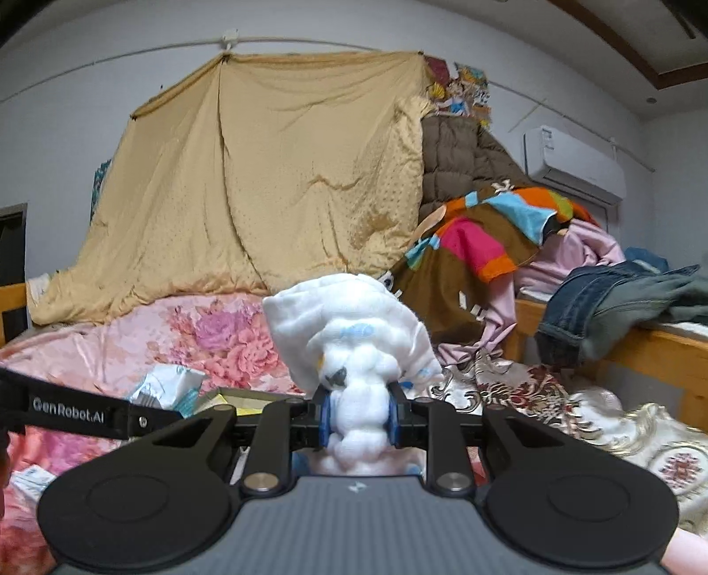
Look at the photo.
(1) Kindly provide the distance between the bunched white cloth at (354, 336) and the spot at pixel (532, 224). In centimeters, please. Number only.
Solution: 56.0
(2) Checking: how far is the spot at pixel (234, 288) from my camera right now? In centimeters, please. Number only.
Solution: 79.0
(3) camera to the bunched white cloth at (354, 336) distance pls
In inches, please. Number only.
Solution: 5.0
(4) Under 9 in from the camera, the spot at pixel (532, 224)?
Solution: no
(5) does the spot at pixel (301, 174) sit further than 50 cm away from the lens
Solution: yes
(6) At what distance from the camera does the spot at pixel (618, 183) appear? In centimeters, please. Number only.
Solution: 141.8
